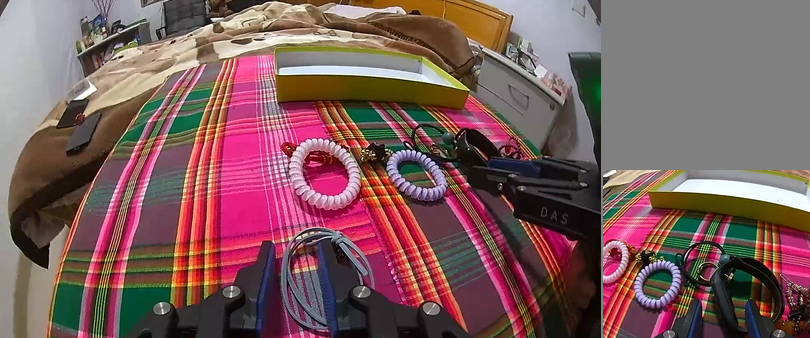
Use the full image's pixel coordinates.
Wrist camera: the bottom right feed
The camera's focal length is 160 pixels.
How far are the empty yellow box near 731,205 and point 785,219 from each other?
about 7.7 centimetres
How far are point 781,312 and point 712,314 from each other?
about 5.8 centimetres
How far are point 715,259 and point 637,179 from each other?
about 42.0 centimetres
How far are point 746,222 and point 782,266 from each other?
about 8.3 centimetres
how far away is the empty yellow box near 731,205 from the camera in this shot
about 21.0 centimetres
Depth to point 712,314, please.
about 12.8 centimetres
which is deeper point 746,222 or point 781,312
point 746,222
